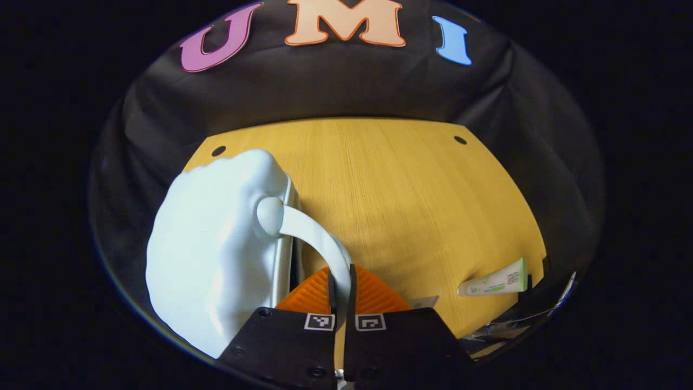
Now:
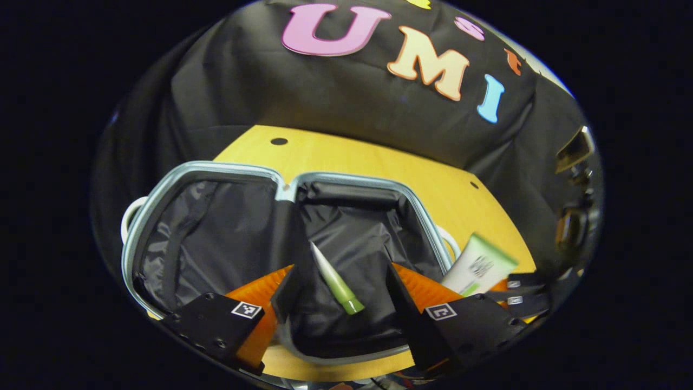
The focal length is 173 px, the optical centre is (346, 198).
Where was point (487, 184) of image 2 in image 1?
[482, 137]
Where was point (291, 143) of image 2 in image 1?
[229, 148]
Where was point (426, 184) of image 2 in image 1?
[372, 154]
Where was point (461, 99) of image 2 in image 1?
[406, 44]
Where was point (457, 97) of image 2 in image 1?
[400, 43]
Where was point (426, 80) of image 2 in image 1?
[344, 35]
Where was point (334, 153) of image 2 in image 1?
[263, 146]
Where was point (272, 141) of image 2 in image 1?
[213, 153]
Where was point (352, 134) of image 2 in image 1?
[288, 117]
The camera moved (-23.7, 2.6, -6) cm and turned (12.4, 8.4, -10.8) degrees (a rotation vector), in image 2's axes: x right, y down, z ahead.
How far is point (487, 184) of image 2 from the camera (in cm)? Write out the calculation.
Same point in image 1: (482, 137)
Lens distortion: too large to triangulate
Estimated depth ≈ 72.3 cm
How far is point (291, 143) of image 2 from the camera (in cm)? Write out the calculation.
Same point in image 1: (229, 148)
Lens distortion: too large to triangulate
Estimated depth ≈ 47.6 cm
